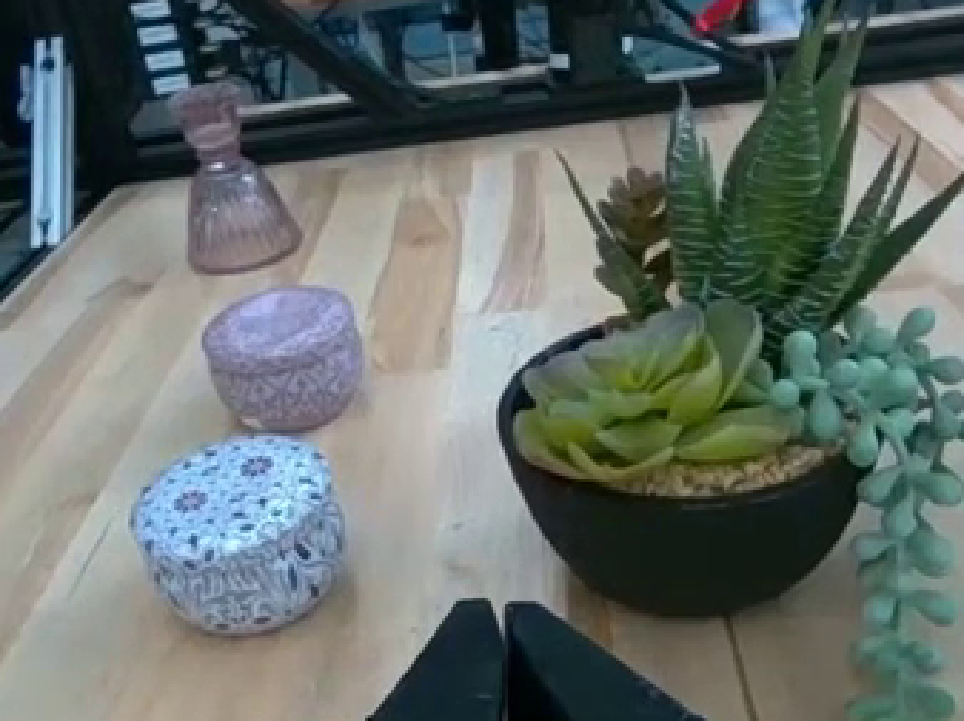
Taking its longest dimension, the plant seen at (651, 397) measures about 6 centimeters.
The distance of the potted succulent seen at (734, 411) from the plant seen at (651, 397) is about 2 centimeters.
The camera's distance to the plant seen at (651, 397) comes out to 22 centimeters.
